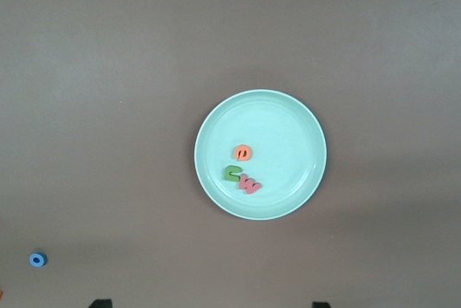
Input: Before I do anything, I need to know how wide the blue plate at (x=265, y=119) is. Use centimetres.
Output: ~19.8 cm
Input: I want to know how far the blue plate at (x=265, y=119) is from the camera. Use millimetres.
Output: ~515 mm
